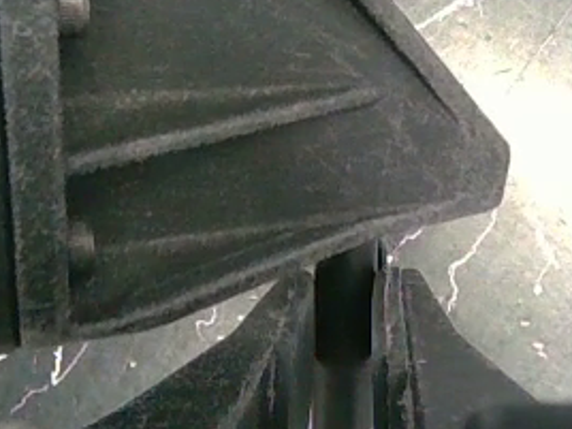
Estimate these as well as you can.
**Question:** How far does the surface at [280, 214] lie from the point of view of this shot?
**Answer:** 124 mm

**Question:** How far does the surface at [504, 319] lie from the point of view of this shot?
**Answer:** 259 mm

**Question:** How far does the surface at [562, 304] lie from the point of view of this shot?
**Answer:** 256 mm

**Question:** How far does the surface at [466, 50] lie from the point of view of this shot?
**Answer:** 256 mm

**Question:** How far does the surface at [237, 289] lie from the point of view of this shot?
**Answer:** 117 mm

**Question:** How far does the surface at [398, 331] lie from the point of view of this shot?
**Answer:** 107 mm

